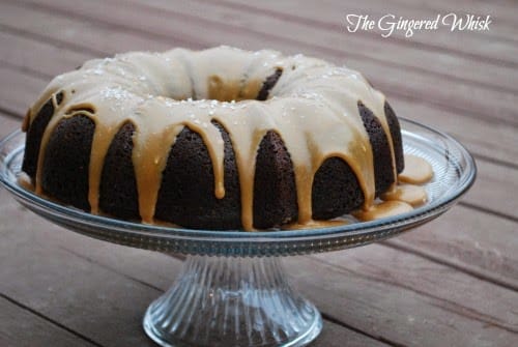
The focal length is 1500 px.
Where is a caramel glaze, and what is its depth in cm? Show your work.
Position in the image: (226, 103)
Endpoints: (33, 106), (387, 127)
Size in pixels = √((387 − 33)² + (127 − 106)²) = 355 px
Physical size ≈ 23.2 cm
Depth = focal length × physical size ÷ size in pixels = 1500 × 23.2 ÷ 355 = 98.0 cm
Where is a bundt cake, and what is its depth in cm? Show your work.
Position in the image: (214, 140)
Endpoints: (25, 131), (401, 143)
Size in pixels = √((401 − 25)² + (143 − 131)²) = 376 px
Physical size ≈ 24.3 cm
Depth = focal length × physical size ÷ size in pixels = 1500 × 24.3 ÷ 376 = 96.9 cm
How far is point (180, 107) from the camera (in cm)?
96.0
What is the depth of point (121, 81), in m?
1.026
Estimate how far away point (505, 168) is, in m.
1.346
